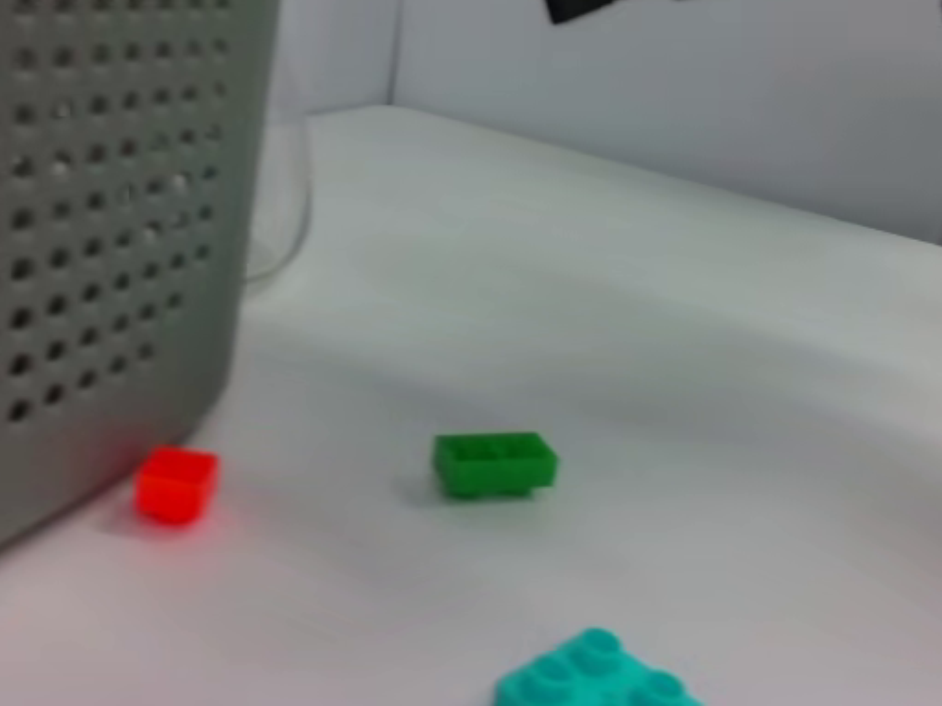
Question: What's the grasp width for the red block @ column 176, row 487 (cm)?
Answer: 1.9 cm

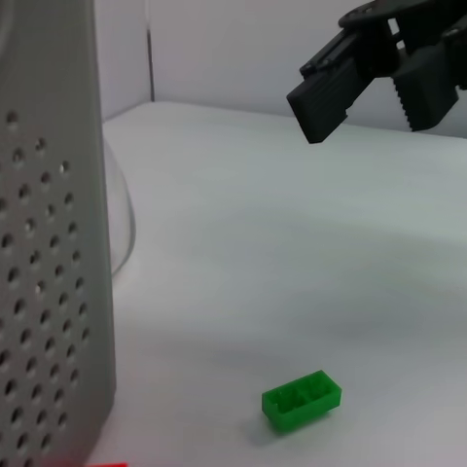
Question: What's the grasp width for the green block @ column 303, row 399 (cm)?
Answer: 1.9 cm

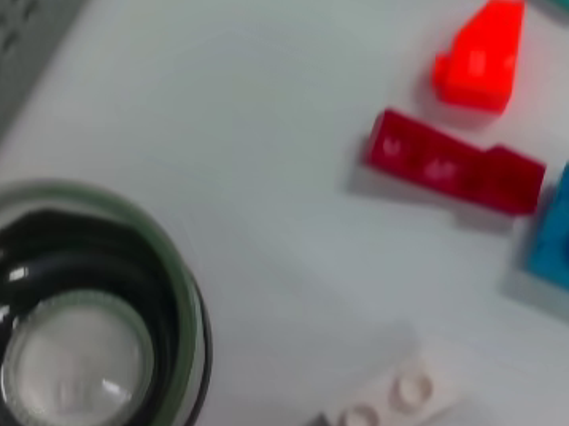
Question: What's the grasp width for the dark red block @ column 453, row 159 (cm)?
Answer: 1.6 cm

